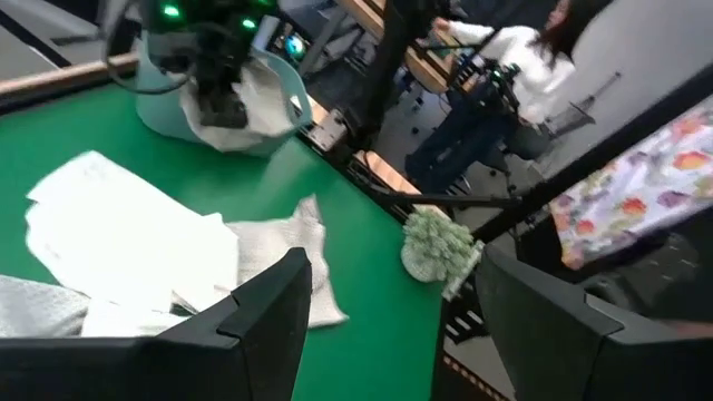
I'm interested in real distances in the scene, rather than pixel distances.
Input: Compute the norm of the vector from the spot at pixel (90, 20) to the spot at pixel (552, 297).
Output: 2192 mm
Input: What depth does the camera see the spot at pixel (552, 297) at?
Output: 71 mm
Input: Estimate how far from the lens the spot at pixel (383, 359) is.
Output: 576 mm
